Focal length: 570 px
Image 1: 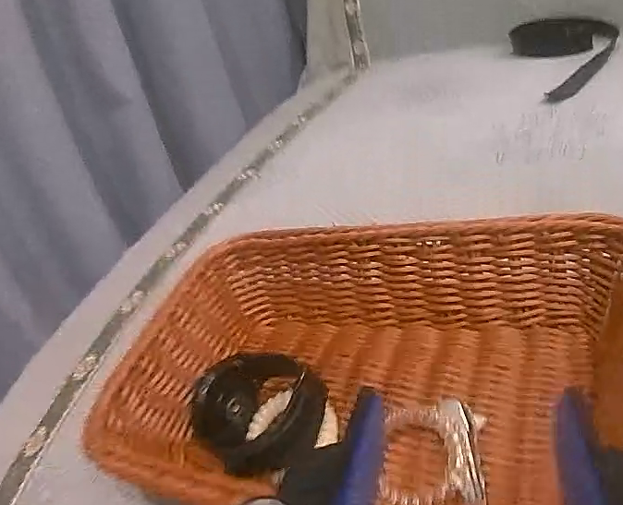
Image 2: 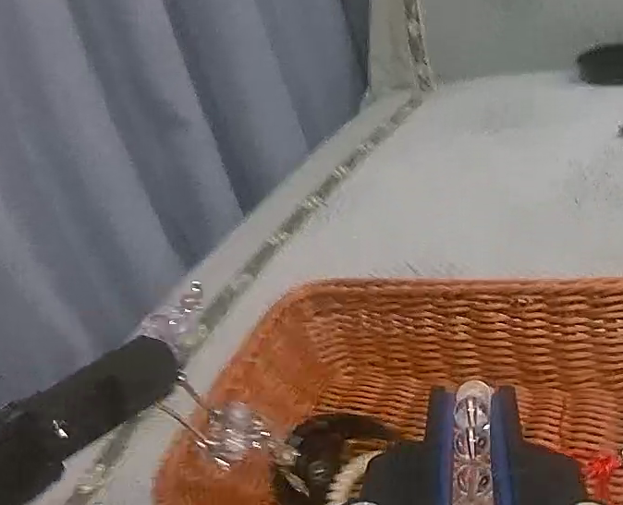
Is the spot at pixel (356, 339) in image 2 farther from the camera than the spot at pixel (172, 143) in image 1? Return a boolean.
false
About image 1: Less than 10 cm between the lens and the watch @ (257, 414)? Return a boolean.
false
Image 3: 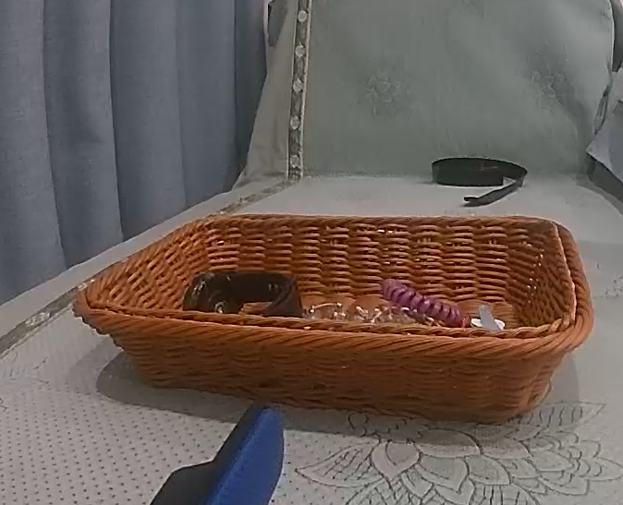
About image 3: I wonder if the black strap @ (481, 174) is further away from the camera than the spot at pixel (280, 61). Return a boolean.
false
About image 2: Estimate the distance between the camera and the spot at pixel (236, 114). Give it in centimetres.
86.7
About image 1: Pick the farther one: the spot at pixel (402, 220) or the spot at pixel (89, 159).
spot at pixel (89, 159)
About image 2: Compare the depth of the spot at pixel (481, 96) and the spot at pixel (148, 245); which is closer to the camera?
spot at pixel (148, 245)
